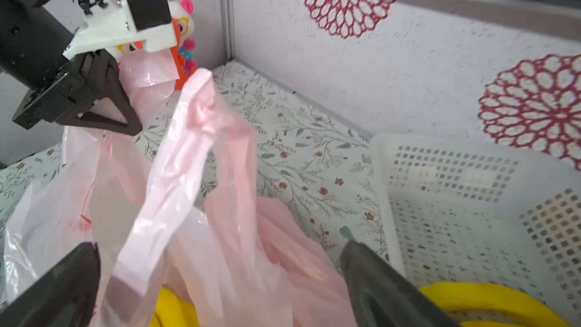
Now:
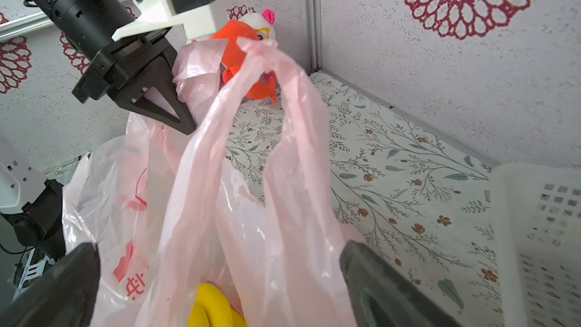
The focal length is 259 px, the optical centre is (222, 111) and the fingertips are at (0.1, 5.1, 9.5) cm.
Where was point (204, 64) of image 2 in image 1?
[163, 73]
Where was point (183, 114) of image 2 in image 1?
[131, 118]
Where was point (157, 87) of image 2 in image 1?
[111, 97]
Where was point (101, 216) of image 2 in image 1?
[52, 242]
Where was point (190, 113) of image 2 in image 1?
[137, 115]
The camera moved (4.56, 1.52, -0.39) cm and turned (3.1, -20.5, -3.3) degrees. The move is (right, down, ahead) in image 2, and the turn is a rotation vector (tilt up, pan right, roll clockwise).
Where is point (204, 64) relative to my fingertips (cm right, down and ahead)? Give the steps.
In image 1: (163, 73)
Lens distortion: small
With the camera's turn undone = (163, 73) rotated by (-3.1, 20.5, 3.3) degrees = (259, 87)
Shift in x = 259 - 204 = 55 px
Pixels from centre = 259 - 222 = 37 px
Depth = (focal length * move right - pixels from centre * move ahead) / shift = (259 * 4.56 - 37 * (-0.39)) / 55 = (1181.04 - (-14.43)) / 55 = 1195.47 / 55 = 21.7 cm
Right of the camera: about -1.5 cm
Down from the camera: about -3.7 cm
From the fingertips = (right, down, depth) - fingertips = (-1.5, -3.7, 21.7) - (0.1, 5.1, 9.5) = (-1.6, -8.8, 12.2) cm
Would closing now pinch that exact spot? no
